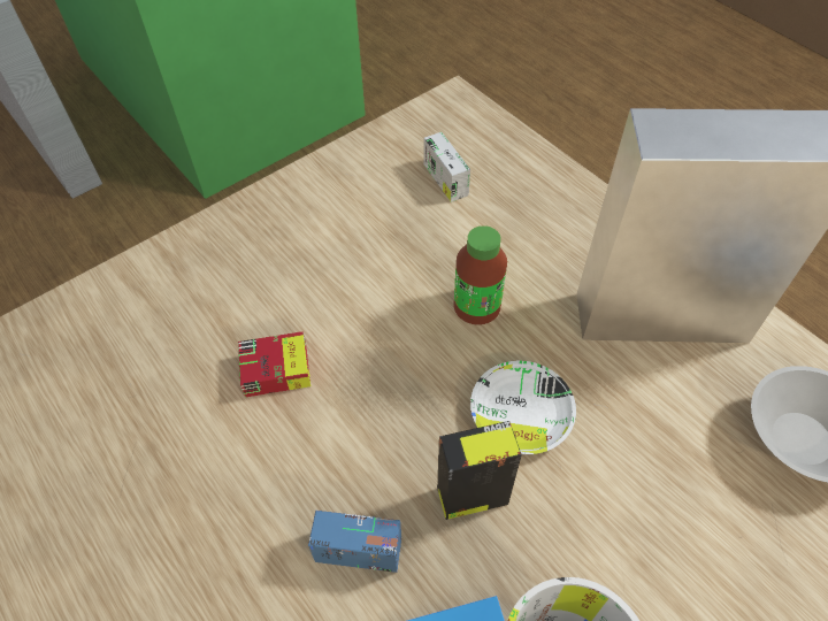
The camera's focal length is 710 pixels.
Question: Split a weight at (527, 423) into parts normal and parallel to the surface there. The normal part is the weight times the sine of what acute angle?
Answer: around 90°

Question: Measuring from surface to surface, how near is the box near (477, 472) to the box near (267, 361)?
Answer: around 15 cm

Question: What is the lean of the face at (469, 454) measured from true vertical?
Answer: around 90°

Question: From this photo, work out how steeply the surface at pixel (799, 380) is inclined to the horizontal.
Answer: around 53°

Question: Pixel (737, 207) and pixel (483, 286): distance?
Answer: around 22 cm

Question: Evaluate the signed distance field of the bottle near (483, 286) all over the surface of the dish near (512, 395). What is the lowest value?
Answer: around 6 cm

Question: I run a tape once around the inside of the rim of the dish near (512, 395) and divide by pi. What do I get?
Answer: around 9 cm

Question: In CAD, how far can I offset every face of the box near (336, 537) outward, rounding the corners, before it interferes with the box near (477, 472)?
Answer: around 4 cm

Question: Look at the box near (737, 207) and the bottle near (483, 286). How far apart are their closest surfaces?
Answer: around 8 cm

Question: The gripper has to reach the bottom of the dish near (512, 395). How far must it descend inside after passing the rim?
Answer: around 1 cm

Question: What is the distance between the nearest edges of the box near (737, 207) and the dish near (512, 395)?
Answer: around 6 cm

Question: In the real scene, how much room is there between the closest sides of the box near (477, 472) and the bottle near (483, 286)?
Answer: around 16 cm

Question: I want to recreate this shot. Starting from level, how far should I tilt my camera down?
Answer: around 54°

